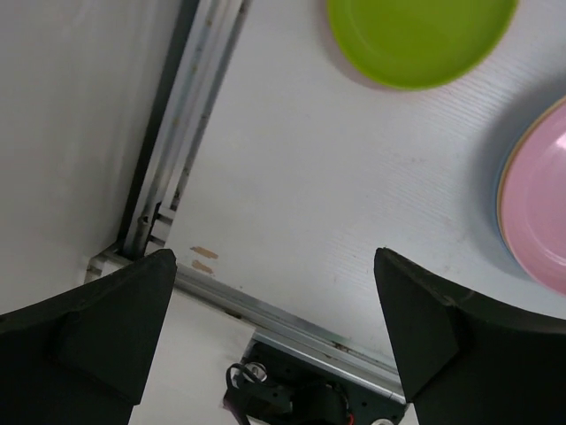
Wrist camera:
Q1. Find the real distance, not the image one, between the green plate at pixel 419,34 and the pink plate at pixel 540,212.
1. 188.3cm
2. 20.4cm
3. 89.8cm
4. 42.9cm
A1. 2

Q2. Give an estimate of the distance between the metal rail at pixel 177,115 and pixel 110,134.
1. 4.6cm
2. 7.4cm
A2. 2

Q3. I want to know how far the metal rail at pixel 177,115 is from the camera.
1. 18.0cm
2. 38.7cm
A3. 2

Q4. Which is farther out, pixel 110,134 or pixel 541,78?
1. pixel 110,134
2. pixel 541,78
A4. 1

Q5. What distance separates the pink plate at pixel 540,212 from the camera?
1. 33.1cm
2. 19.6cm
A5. 1

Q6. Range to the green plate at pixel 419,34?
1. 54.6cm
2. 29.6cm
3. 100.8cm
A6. 2

